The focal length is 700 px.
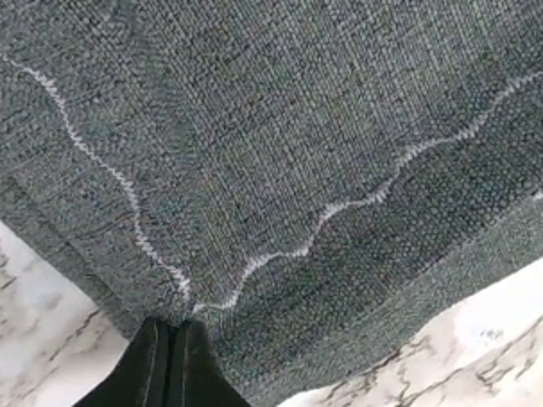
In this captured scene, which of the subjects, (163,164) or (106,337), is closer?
(163,164)

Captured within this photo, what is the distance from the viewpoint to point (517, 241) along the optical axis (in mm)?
181

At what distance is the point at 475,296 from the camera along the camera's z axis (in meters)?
0.193

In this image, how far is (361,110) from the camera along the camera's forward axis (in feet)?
0.498

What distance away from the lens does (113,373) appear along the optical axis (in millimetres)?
107

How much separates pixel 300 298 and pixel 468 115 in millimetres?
55

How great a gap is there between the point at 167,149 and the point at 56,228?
29 mm

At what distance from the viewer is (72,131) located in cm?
13.6

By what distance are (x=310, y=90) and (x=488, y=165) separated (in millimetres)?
45

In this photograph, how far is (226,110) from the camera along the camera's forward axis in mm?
144

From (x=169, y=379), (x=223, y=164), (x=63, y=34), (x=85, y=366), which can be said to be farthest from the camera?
(x=85, y=366)

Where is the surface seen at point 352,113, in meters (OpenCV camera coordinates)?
(0.017, -0.019, 0.152)

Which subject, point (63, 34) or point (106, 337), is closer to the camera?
point (63, 34)

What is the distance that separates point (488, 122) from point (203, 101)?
0.209 feet

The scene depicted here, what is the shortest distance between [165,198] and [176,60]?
2.9 centimetres

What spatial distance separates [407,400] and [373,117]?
0.317 feet

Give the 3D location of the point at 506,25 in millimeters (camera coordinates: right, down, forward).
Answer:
(49, -37, 153)

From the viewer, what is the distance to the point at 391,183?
6.32 inches

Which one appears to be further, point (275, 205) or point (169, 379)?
point (275, 205)

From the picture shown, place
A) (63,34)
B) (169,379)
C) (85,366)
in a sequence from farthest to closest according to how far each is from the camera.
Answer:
1. (85,366)
2. (63,34)
3. (169,379)

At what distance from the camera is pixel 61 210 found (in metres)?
0.144

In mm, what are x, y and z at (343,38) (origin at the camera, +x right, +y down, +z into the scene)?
(14, -33, 144)

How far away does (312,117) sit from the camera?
5.88 inches
